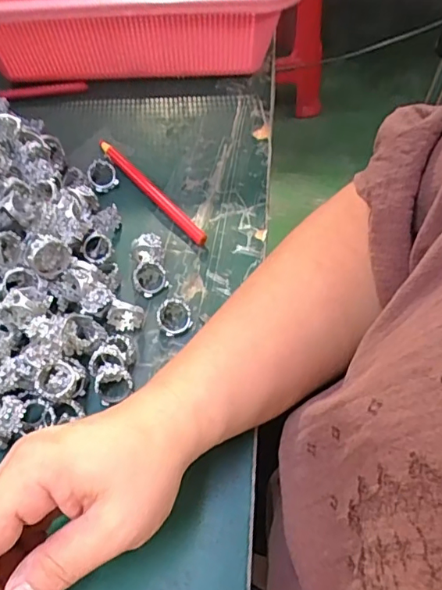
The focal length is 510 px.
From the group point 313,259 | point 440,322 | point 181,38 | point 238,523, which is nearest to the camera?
point 440,322

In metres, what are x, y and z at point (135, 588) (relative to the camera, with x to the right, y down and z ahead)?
(-0.043, 0.147, 0.246)

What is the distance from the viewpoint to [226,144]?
1.417ft

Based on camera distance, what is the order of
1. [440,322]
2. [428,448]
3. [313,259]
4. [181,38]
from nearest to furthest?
[428,448]
[440,322]
[313,259]
[181,38]

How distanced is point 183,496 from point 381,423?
0.127 meters

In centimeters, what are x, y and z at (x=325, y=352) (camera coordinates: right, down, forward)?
(5.6, 3.1, 27.9)

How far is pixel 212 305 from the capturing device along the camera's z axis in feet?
1.124

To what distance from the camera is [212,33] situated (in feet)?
1.383

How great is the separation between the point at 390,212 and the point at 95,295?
0.576ft

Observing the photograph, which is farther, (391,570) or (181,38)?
(181,38)

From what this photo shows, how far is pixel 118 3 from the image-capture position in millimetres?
387

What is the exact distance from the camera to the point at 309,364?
274 mm

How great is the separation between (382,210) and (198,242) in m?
0.135

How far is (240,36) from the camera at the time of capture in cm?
42.8

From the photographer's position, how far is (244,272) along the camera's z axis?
1.176 feet

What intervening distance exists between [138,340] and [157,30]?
0.259 m

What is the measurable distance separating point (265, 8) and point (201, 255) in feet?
0.648

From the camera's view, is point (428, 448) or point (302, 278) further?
point (302, 278)

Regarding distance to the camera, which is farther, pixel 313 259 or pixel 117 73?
pixel 117 73

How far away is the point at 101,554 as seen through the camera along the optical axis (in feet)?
0.648

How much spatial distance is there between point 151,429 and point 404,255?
0.159 metres

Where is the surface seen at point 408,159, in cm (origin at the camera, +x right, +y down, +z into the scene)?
(9.5, -6.9, 27.2)

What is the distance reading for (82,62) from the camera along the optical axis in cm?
44.8
